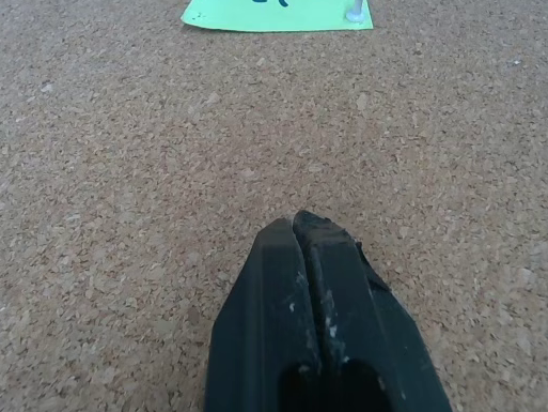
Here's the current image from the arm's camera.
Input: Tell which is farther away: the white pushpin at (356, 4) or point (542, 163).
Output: The white pushpin at (356, 4), I'd say.
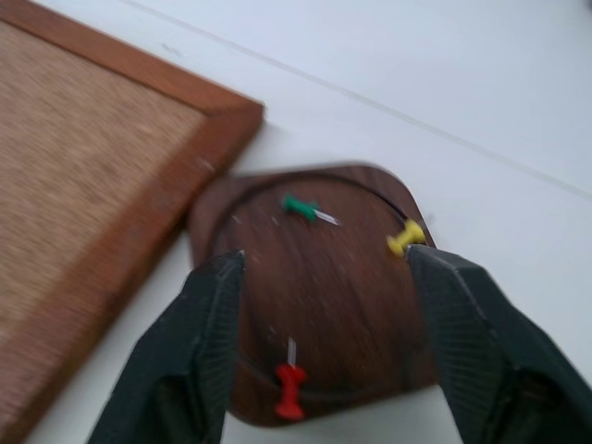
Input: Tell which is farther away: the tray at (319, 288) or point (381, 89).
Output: Point (381, 89), I'd say.
